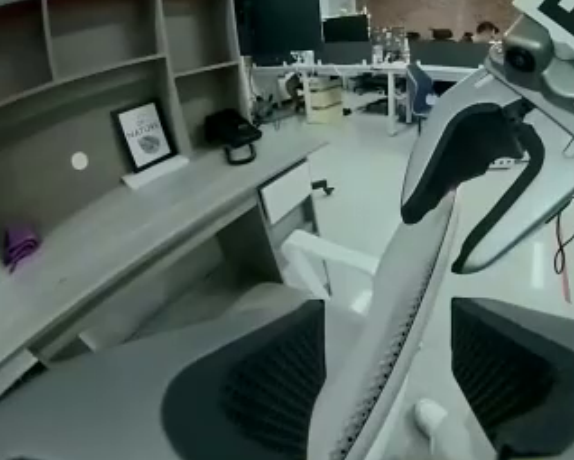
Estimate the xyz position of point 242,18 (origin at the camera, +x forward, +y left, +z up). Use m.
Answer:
(1.307, 0.336, 1.126)

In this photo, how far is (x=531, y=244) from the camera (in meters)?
1.107

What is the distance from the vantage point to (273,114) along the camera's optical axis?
5.604 feet

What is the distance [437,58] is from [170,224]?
2.465 meters

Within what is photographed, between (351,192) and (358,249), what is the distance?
0.613m

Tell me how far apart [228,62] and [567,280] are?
1750mm

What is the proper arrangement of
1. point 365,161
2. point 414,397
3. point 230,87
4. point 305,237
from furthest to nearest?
point 365,161, point 230,87, point 414,397, point 305,237

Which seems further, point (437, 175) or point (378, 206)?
point (378, 206)

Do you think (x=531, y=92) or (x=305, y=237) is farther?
(x=305, y=237)

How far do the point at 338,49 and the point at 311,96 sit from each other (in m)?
0.781

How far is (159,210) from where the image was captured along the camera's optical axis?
702 millimetres

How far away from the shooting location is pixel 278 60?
324.3cm

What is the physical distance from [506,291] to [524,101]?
50.11 inches

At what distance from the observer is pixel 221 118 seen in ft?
3.262

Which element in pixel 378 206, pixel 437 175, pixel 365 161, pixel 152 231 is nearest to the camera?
pixel 437 175

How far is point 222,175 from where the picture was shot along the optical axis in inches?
31.21

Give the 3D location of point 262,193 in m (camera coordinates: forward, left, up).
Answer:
(0.782, 0.068, 0.097)

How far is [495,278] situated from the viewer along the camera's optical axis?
3.462 ft

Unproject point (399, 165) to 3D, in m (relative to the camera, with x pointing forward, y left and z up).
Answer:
(2.129, -0.930, 0.536)

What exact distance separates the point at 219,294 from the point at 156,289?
9.21 inches

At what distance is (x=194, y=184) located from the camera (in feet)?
2.549

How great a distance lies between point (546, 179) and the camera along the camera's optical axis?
0.088 metres

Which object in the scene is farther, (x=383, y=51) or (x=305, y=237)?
(x=383, y=51)
